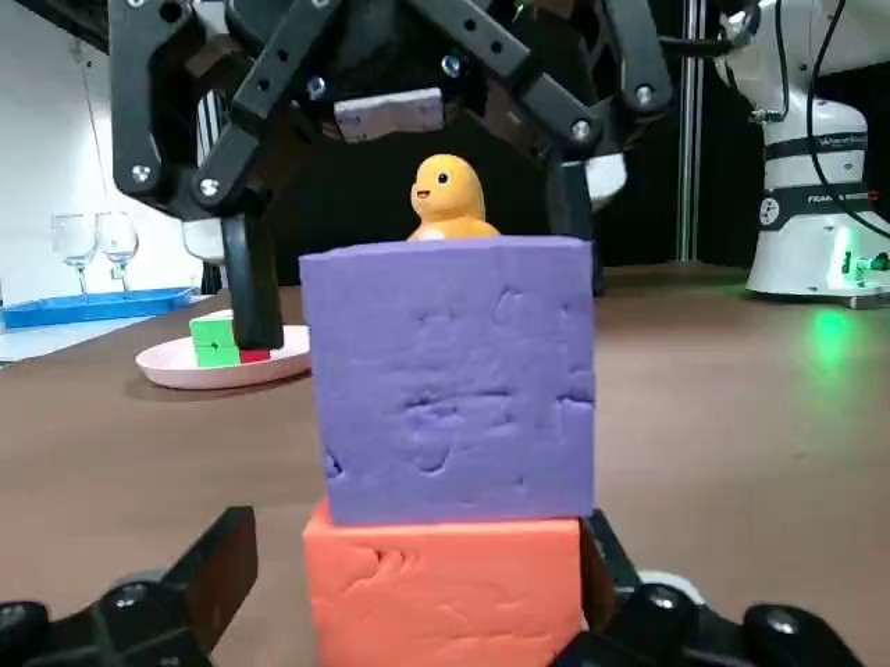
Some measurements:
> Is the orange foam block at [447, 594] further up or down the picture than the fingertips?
down
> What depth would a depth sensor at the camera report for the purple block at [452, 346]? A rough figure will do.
0.11 m
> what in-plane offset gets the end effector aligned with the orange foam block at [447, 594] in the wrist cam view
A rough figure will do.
0.01 m right; 0.00 m down
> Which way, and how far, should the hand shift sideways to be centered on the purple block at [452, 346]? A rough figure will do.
0.01 m right
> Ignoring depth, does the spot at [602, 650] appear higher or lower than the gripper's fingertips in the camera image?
lower
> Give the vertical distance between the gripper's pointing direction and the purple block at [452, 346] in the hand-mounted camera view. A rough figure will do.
0.05 m up
